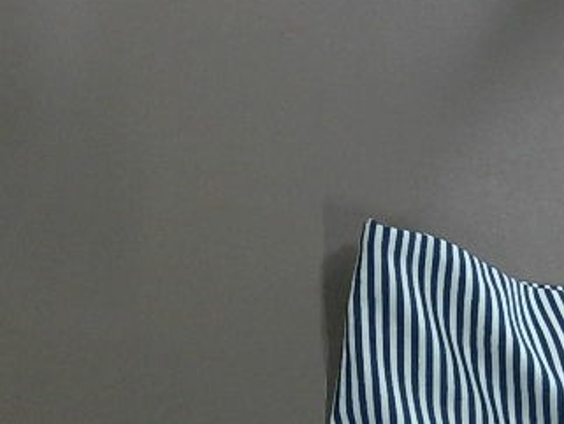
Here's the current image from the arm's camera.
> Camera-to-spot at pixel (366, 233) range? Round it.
37 centimeters
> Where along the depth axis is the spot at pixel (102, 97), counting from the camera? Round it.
38 centimeters
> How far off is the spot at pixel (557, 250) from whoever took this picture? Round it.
39 centimeters
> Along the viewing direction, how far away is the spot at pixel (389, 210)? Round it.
38 centimeters
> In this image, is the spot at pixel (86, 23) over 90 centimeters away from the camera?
no
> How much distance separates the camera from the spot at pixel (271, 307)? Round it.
36 centimeters
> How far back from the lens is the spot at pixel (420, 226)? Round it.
38 centimeters
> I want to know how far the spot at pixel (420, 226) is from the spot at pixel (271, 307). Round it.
8 centimeters
